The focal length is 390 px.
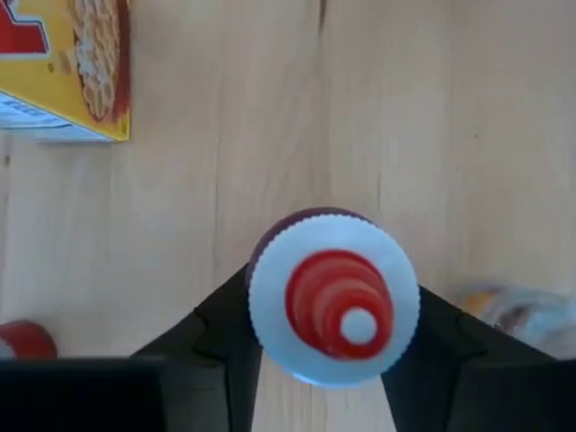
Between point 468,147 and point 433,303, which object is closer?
point 433,303

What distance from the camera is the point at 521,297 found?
125mm

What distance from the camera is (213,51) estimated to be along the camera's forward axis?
0.167 metres

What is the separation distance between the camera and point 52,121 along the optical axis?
0.128 metres

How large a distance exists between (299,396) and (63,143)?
5.82 inches

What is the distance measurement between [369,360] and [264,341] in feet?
0.054

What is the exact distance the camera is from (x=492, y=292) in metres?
0.140

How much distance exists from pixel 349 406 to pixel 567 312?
0.087 m

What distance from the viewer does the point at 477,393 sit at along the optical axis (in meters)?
0.056

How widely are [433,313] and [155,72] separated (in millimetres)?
151

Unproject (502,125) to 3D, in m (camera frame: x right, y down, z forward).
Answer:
(0.086, -0.036, 0.157)

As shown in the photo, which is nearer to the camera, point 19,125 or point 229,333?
point 229,333

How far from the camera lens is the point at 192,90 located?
6.56 inches

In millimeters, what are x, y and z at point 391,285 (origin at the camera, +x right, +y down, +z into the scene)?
(16, 11, 62)

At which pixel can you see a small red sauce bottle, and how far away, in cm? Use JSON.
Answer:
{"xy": [333, 298], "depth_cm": 5.4}

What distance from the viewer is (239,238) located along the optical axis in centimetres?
16.2

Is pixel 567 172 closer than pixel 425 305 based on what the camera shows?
No

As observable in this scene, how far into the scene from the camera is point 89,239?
0.166 metres
